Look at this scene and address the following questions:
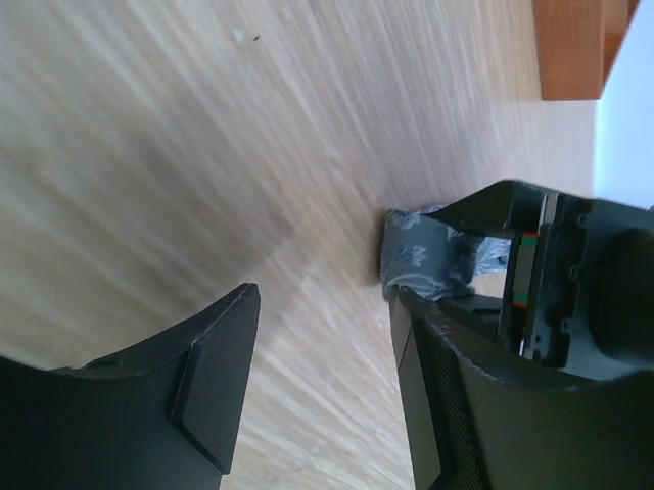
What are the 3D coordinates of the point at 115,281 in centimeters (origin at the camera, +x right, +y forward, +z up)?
(-6.4, 12.0, -1.1)

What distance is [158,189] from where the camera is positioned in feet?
0.409

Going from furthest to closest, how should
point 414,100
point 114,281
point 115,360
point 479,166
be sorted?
point 479,166 → point 414,100 → point 114,281 → point 115,360

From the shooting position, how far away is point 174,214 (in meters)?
0.130

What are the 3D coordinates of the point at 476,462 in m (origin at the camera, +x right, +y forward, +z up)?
(0.026, 0.068, -0.038)

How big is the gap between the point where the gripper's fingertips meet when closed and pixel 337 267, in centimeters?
5.1

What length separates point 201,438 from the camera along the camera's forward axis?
8.5 cm

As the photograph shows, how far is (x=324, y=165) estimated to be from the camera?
178mm

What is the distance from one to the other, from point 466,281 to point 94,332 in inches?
6.44

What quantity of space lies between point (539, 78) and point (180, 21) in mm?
355

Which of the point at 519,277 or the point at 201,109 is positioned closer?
the point at 201,109

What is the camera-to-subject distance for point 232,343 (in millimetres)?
109

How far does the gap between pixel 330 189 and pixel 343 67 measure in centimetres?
5.3

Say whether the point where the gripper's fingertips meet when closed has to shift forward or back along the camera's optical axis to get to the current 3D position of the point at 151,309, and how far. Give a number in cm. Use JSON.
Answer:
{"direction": "back", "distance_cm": 1.8}

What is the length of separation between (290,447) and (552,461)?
0.175 m

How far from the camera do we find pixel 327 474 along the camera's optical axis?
23.1cm

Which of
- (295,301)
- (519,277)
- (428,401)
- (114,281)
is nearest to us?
(428,401)

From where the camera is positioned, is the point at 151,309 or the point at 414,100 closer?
the point at 151,309

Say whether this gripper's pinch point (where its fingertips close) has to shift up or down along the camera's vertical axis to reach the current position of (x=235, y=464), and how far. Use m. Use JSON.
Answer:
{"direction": "down", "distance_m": 0.078}

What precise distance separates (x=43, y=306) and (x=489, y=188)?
16.9cm

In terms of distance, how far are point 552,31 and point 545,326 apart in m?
0.292

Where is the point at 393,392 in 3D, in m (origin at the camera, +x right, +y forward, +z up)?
(0.045, 0.274, -0.102)

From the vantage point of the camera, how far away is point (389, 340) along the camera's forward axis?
0.836ft

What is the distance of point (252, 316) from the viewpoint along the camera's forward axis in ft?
0.452

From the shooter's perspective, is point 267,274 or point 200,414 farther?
point 267,274

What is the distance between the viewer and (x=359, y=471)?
260 mm

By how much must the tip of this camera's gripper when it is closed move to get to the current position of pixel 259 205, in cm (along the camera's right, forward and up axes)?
(-2.4, 0.6, 3.3)
